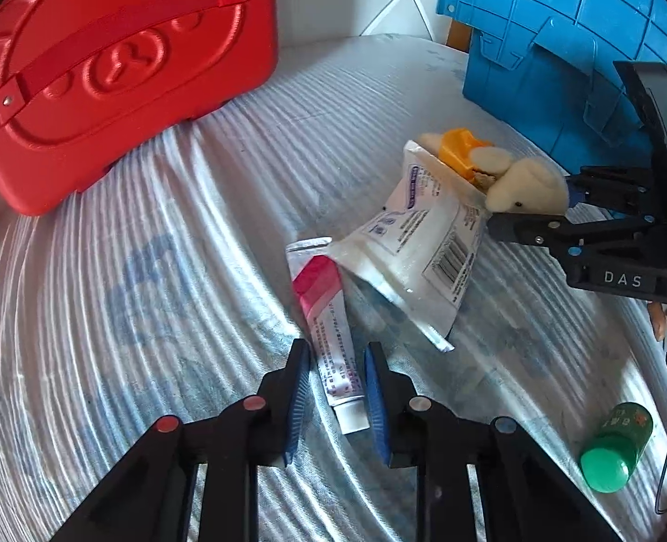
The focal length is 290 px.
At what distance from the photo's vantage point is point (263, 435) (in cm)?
6.6

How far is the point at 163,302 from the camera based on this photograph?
136 millimetres

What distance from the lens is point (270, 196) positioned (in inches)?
6.92

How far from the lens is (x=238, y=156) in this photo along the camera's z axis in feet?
0.64

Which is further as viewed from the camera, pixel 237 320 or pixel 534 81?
pixel 534 81

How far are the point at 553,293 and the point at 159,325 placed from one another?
0.781 ft

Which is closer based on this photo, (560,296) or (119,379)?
(119,379)

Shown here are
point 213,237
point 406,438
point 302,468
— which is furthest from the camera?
point 213,237

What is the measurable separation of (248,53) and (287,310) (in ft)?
0.72

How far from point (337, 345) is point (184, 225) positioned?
11.9 cm

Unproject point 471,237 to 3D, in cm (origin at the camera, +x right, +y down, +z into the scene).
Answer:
(7.3, -1.8, 13.9)

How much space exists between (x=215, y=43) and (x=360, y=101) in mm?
151

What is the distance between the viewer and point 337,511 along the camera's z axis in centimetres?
9.0

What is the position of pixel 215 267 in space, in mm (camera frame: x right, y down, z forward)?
(-64, -2, 148)

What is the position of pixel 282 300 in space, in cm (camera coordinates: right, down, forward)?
(-2.5, 1.5, 14.0)

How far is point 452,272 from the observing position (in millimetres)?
130

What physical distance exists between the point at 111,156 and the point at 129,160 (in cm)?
3.3

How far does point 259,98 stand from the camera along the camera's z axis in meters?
0.25

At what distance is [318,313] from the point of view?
0.13 metres

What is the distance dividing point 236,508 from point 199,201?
0.18 metres

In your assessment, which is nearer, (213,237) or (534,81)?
(213,237)

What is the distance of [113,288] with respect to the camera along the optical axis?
5.38 inches

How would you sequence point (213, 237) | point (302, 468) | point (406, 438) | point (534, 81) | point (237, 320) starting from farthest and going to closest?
1. point (534, 81)
2. point (213, 237)
3. point (237, 320)
4. point (302, 468)
5. point (406, 438)
